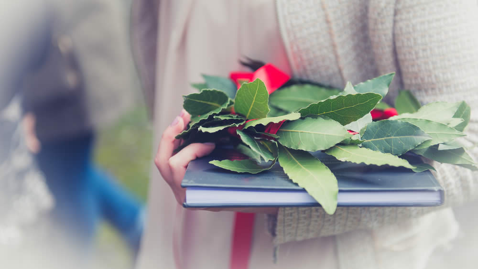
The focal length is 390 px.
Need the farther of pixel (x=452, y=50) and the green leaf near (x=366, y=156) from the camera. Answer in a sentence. In this photo, of pixel (x=452, y=50) and the green leaf near (x=366, y=156), the more distant one is pixel (x=452, y=50).
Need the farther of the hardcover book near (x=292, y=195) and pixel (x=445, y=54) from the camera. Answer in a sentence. In this photo, of the hardcover book near (x=292, y=195) and pixel (x=445, y=54), the more distant one is pixel (x=445, y=54).
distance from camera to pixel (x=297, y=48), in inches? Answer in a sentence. From the viewpoint of this photo, pixel (x=297, y=48) is 23.6 in away.
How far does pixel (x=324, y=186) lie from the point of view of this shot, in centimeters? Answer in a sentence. From the viewpoint of this photo, pixel (x=324, y=186) is 39.9 cm away.
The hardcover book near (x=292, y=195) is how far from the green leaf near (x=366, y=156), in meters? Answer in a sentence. From the green leaf near (x=366, y=156) to the hardcover book near (x=292, y=195) it is 0.087 m.
